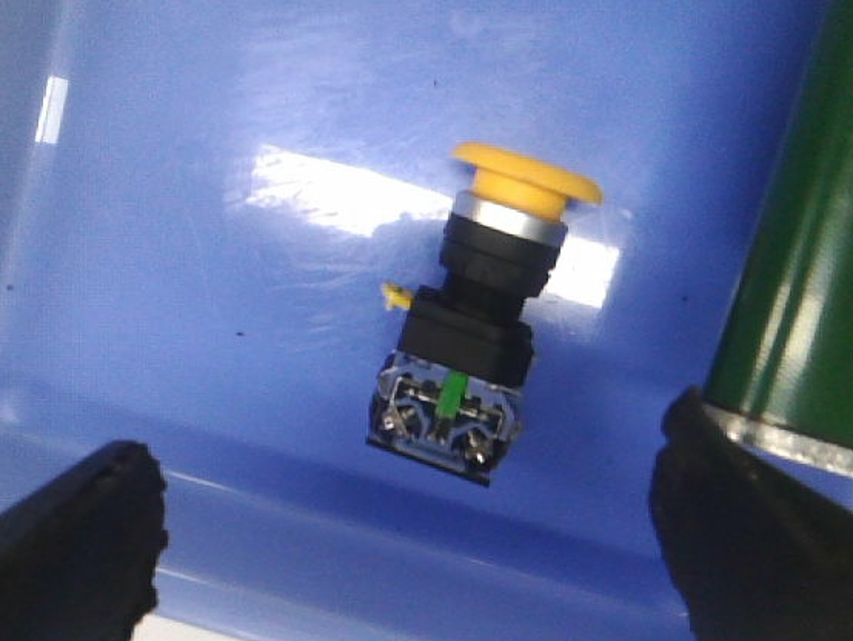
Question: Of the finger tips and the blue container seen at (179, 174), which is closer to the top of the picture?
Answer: The blue container seen at (179, 174)

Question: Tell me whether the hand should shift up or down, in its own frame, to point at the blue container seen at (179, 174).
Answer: Up

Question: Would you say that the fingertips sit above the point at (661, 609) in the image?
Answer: Yes

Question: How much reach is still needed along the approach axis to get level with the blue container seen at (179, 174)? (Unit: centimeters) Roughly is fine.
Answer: 12 centimeters

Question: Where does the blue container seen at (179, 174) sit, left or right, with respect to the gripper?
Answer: Left

